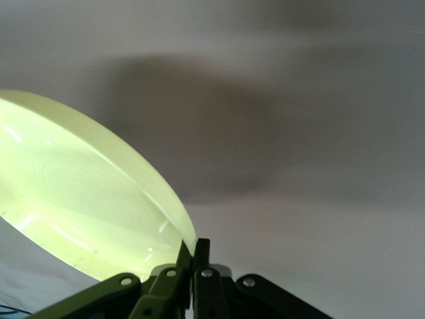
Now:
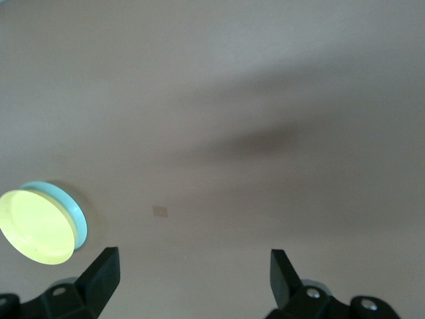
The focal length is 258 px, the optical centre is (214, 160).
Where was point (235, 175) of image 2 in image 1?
[78, 98]
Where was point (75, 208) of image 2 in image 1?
out of view
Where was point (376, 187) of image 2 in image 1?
[272, 155]
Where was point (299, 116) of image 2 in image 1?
[162, 12]
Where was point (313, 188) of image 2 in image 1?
[187, 139]
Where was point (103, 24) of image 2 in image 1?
out of view
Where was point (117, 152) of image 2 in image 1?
out of view
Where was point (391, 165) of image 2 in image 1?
[299, 128]
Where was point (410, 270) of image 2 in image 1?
[297, 257]
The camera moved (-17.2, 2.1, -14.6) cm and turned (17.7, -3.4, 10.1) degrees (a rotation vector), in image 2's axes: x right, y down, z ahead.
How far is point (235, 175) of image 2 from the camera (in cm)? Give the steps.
Same point in image 1: (78, 98)
Lens distortion: small
Without the rotation = (78, 98) rotated by (-17.7, 3.4, -10.1) degrees = (97, 202)
Shift in x = 97 − 235 = -138 px
Pixels from centre = 97 − 214 = -117 px
Depth = (focal length × move right − pixels from centre × move ahead) ÷ shift = (258 × (-17.2) − (-117) × (-14.6)) ÷ (-138) = (-4437.6 − 1708.2) ÷ (-138) = -6145.8 ÷ (-138) = 44.5 cm
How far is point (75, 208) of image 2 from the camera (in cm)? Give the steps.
Same point in image 1: out of view, so can't triangulate
Estimated depth ≈ 53.8 cm
